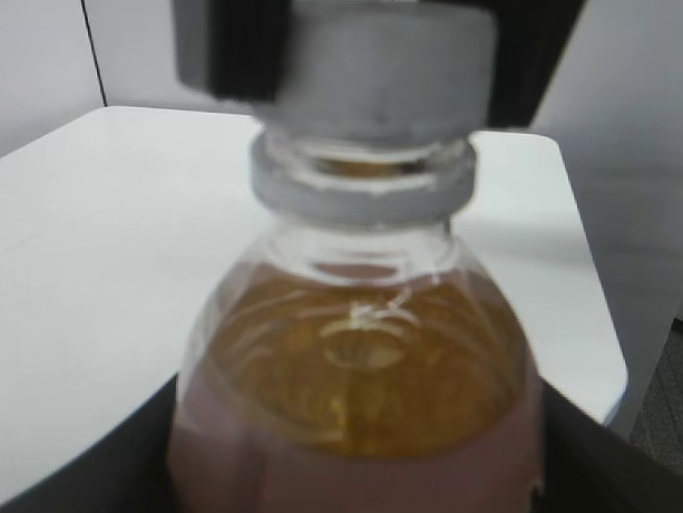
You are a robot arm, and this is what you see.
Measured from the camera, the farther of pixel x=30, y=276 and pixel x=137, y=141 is pixel x=137, y=141.
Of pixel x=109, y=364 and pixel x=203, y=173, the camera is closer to pixel x=109, y=364.
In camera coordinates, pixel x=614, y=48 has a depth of 53 cm.
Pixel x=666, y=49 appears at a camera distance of 52 cm.
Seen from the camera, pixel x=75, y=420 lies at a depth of 27 cm.
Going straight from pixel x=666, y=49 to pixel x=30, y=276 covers 58 cm.
